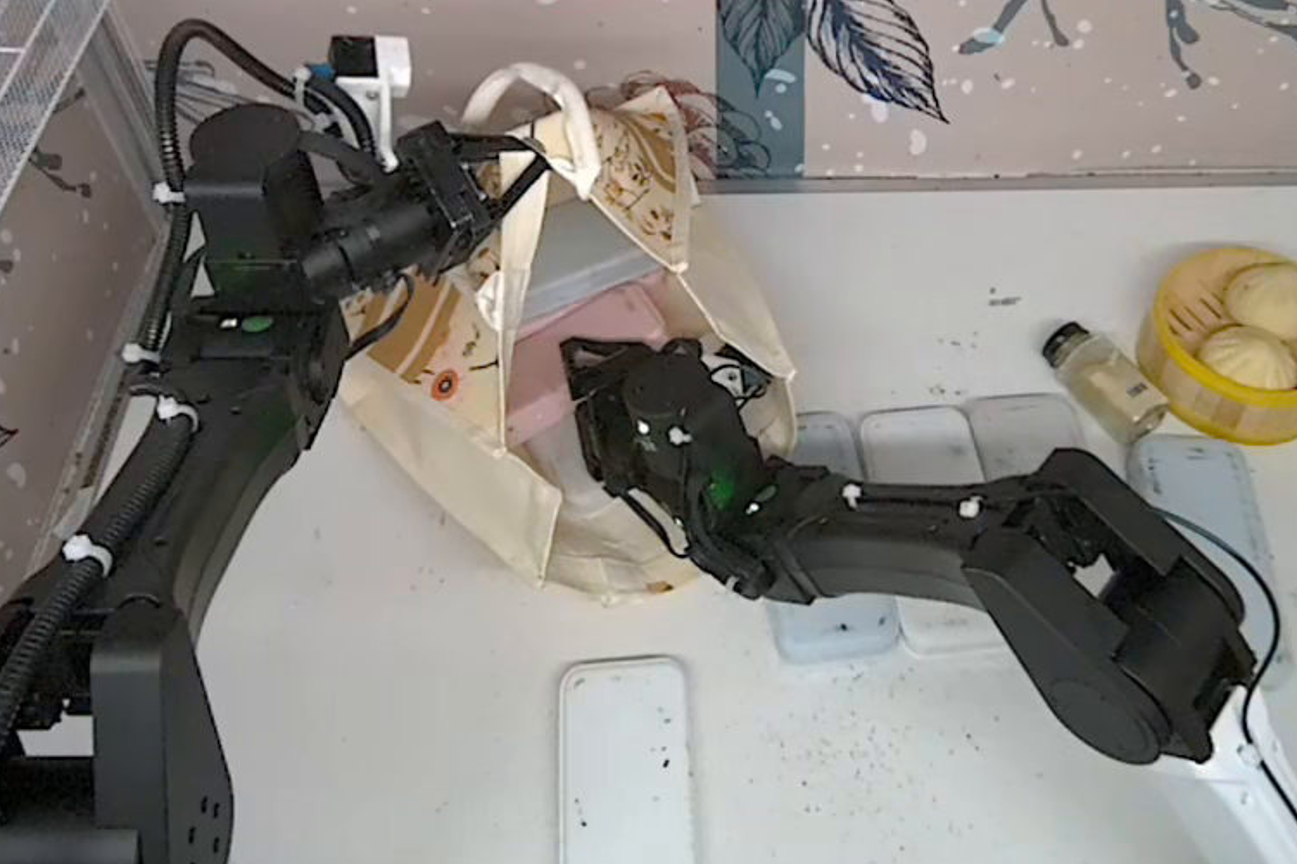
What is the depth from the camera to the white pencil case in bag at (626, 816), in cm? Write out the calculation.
Edges: (559, 819), (693, 814)
Real size ≈ 8.9 cm
Apparent size = √((693 - 559)² + (819 - 814)²) = 134 px
Focal length ≈ 1260 px
Depth = focal length · real size / apparent size = 1260 · 8.9 / 134 = 83.7 cm
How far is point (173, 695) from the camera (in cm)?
45.6
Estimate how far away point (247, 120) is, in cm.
66.4
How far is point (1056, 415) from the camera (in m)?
1.044
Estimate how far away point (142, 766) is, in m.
0.452
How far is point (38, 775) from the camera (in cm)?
47.7
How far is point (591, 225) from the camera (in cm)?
80.2
